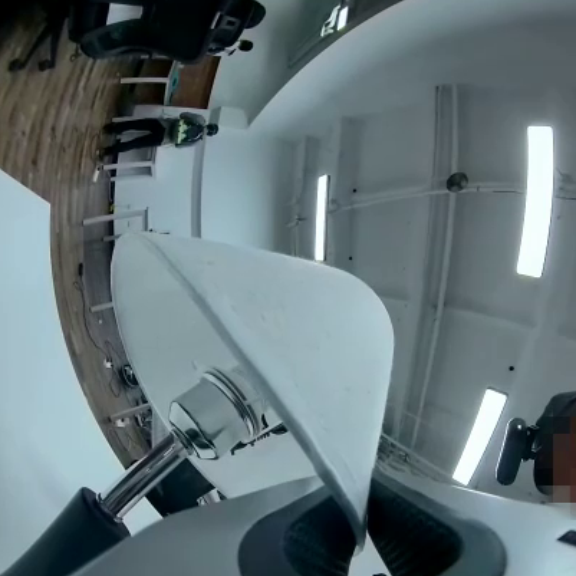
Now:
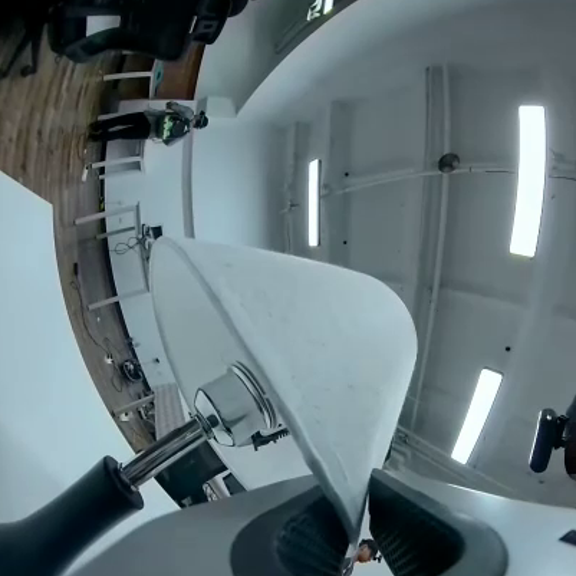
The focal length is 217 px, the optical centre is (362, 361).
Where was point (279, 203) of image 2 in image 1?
[287, 216]
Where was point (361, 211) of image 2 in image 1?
[367, 228]
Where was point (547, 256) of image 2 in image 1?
[553, 276]
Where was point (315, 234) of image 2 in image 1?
[321, 249]
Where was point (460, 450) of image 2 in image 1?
[462, 470]
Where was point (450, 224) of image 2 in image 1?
[456, 243]
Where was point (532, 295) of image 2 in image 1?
[537, 315]
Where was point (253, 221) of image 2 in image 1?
[260, 234]
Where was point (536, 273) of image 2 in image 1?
[542, 293]
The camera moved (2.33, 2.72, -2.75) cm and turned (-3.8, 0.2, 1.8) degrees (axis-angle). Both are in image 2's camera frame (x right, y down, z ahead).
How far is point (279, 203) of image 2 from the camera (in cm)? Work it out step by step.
Same point in image 1: (287, 216)
Lens distortion: too large to triangulate
Estimated depth ≈ 320.5 cm
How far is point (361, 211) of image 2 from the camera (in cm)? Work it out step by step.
Same point in image 1: (367, 228)
Lens distortion: too large to triangulate
Estimated depth ≈ 273.9 cm
